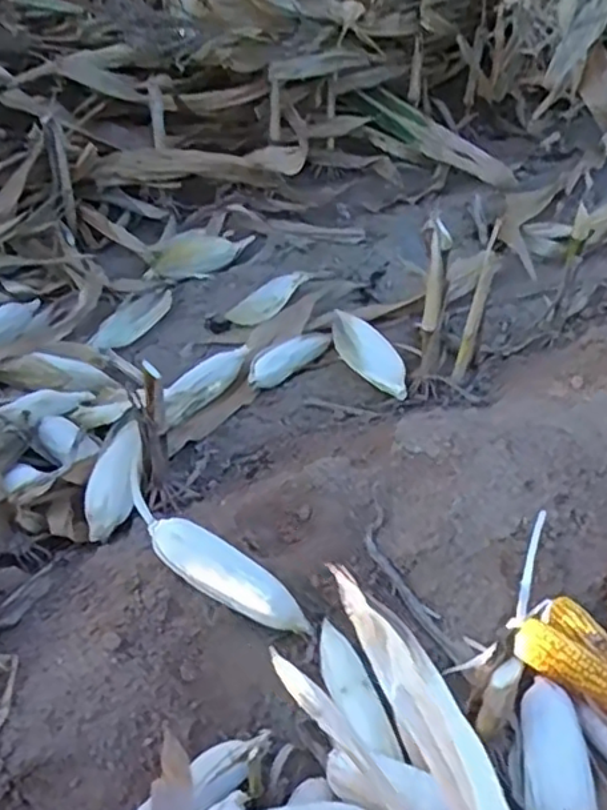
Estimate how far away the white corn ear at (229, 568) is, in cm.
89.6
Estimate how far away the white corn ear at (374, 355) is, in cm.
135.0
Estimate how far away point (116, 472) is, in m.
1.04
